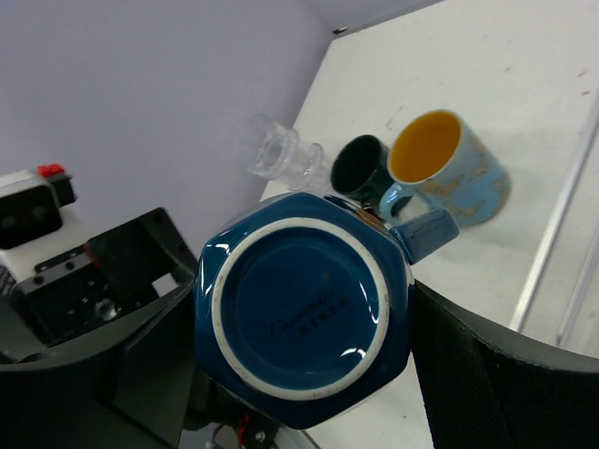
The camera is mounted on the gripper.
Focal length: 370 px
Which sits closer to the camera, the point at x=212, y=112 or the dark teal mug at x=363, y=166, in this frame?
The dark teal mug at x=363, y=166.
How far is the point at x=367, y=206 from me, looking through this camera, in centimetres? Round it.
46 cm.
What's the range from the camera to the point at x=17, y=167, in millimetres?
607 mm.
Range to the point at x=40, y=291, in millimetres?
236 mm.
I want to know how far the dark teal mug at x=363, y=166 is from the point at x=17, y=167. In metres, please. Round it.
0.57 m.
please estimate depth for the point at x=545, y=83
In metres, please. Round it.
0.42 m.
